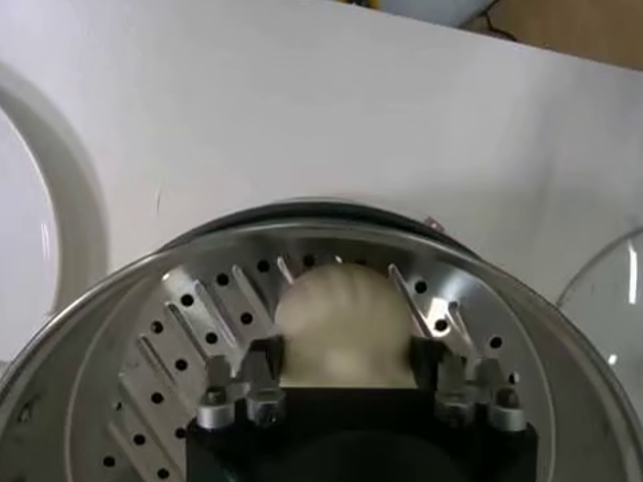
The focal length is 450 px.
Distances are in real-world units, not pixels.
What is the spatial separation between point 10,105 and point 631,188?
0.53m

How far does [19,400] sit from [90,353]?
1.98 inches

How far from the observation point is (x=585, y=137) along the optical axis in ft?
1.25

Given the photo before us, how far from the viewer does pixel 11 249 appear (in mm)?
374

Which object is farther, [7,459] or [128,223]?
[128,223]

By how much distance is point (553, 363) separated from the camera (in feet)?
0.78

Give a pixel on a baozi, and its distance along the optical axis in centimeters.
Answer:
(341,314), 22.5 centimeters

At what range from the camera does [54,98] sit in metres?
0.36

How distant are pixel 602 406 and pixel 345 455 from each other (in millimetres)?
128

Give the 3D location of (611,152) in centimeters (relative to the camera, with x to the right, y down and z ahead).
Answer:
(25.3, -7.7, 38.4)

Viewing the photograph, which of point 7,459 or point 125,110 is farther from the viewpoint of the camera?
point 125,110

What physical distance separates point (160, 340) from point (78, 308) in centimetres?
8.1

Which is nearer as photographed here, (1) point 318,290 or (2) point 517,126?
(1) point 318,290

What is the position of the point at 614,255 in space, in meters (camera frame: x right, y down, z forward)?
(0.261, 0.013, 0.391)

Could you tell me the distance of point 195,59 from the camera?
362mm

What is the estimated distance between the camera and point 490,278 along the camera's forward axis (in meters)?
0.17

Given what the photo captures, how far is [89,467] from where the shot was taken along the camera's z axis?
0.832 feet

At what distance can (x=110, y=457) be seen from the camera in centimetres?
25.9
